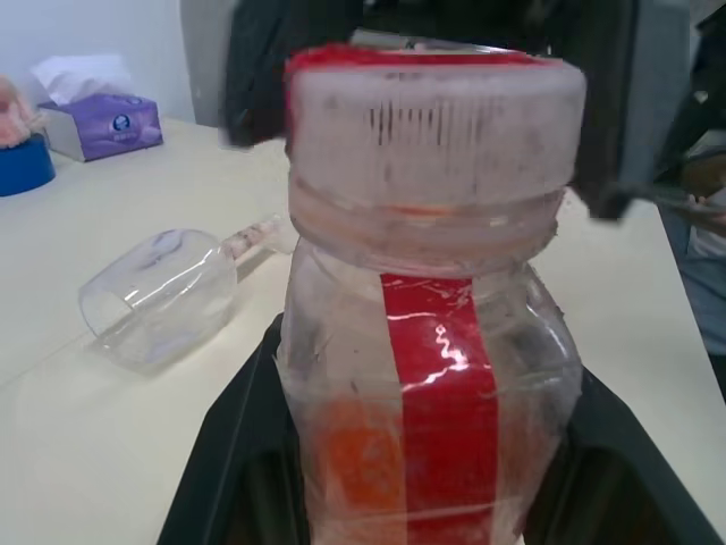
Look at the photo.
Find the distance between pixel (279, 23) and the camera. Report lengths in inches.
Somewhere near 2.8 inches.
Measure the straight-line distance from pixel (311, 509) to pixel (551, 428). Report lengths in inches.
Straight line: 1.4 inches.
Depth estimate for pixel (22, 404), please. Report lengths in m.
The depth is 0.247 meters.
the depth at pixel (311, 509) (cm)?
Around 6.5 centimeters.
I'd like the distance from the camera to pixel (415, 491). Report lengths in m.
Roughly 0.060 meters.
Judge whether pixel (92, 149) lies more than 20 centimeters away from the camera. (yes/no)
yes
